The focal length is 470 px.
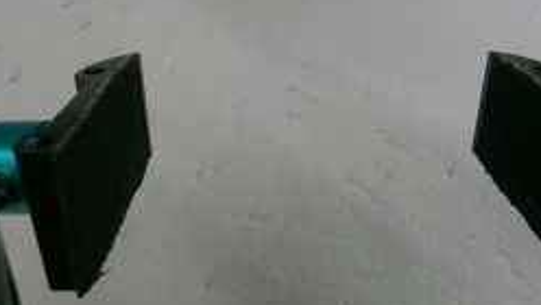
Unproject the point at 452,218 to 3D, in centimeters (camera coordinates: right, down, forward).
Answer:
(5.2, 1.9, 13.8)

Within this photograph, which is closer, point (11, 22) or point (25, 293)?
point (25, 293)

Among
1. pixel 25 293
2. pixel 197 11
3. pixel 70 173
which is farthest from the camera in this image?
pixel 197 11

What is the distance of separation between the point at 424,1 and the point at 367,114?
0.058m

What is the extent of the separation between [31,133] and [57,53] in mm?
106

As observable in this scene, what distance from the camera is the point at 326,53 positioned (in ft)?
0.550

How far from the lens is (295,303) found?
0.129 m

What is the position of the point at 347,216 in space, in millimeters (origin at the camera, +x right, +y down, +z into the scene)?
(22, 18, 139)

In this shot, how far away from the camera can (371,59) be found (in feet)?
0.543

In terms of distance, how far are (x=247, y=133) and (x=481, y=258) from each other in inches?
3.03

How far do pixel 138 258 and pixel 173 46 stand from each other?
0.253 ft

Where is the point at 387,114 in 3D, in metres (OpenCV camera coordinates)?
(0.038, -0.013, 0.155)

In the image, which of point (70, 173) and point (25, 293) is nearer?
point (70, 173)

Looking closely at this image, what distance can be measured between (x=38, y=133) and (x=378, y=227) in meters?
0.095

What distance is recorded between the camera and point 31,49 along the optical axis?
173 millimetres

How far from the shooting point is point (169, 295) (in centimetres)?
13.1

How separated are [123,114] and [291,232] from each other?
6.3 cm

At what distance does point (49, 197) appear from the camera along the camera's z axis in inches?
2.89

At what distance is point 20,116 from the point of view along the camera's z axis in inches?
6.29

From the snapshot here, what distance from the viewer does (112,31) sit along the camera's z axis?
0.176 metres

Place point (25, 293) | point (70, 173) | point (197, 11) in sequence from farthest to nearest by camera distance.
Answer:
point (197, 11) → point (25, 293) → point (70, 173)

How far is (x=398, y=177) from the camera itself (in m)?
0.145

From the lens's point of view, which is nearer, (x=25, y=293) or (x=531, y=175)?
(x=531, y=175)
